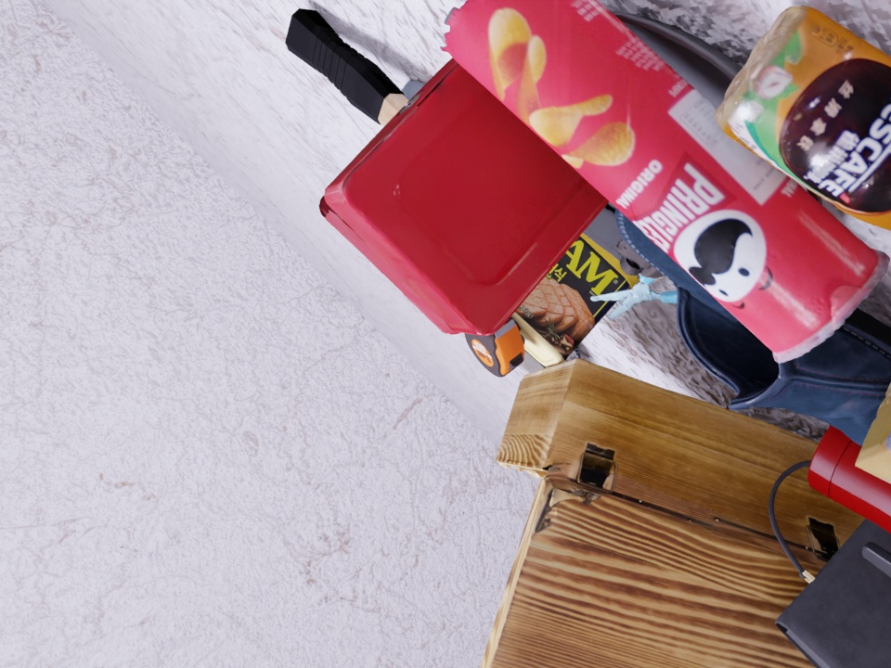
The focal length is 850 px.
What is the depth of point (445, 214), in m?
0.461
